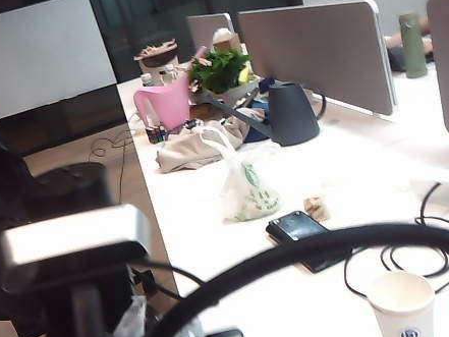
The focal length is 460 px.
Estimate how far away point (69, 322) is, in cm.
28.0
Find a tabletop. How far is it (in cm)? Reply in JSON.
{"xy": [318, 319], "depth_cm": 67.0}
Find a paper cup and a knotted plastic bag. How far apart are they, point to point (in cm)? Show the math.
Paper cup: at (404, 315), depth ~ 51.5 cm
Knotted plastic bag: at (244, 186), depth ~ 100.7 cm
Offset in the image plane ~ 15.7 cm
Depth offset = 100.7 - 51.5 = 49.2 cm
Distance = sqrt(offset in the image plane**2 + depth offset**2) = sqrt(15.7**2 + 49.2**2) = 51.6 cm
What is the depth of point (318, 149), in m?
1.264
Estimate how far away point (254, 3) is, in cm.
486.3
